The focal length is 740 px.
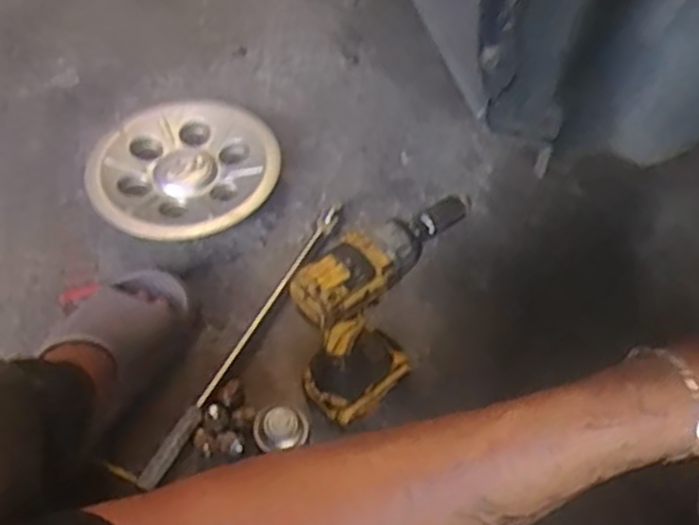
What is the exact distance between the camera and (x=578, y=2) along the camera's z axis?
0.53 m

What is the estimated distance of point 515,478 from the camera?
315mm

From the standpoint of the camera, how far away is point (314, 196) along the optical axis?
1.02 m

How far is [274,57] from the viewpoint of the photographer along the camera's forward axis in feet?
3.94

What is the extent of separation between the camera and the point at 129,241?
93.5cm

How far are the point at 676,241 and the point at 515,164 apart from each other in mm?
246

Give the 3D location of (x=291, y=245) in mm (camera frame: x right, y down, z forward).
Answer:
(-77, -22, 980)

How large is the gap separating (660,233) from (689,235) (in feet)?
0.12

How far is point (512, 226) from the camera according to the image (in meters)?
1.03

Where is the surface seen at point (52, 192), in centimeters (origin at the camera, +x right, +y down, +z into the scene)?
(-42.1, -9.9, 105.5)

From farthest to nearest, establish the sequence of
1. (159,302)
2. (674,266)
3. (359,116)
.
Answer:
(359,116), (674,266), (159,302)

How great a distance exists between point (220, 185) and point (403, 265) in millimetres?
414

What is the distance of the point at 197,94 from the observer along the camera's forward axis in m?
1.20

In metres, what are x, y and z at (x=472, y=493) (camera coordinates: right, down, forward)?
(0.053, 0.099, 0.320)

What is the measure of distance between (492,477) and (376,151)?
80.6 centimetres

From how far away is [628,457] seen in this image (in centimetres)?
31.4

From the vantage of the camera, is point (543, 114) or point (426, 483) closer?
point (426, 483)

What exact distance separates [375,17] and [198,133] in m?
0.39

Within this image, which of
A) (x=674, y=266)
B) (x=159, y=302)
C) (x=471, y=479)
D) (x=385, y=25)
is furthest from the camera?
(x=385, y=25)

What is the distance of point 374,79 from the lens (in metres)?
1.23

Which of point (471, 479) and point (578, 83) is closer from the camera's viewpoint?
point (471, 479)

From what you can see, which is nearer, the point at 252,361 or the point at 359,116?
the point at 252,361

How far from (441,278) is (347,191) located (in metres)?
0.18
